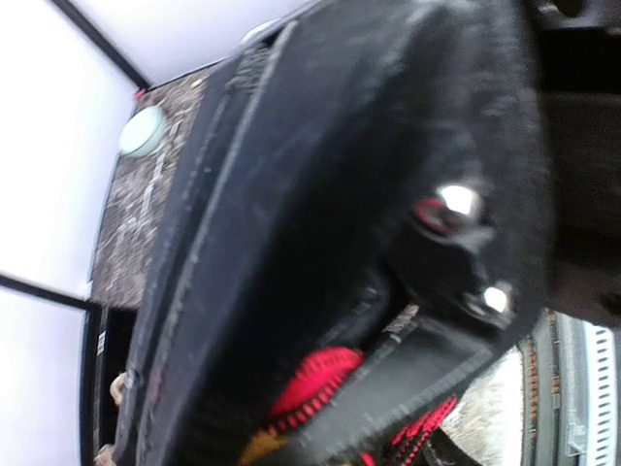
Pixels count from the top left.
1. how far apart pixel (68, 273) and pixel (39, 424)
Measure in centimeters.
~30.1 centimeters
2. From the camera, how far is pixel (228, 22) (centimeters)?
Around 65.6 centimeters.
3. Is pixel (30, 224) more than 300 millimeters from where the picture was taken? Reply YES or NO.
YES
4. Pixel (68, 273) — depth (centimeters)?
Pixel (68, 273) sits about 54.4 centimeters away.
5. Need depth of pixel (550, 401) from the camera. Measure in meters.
That's 0.267 meters.
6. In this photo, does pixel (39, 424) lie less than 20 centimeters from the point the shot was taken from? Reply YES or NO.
NO
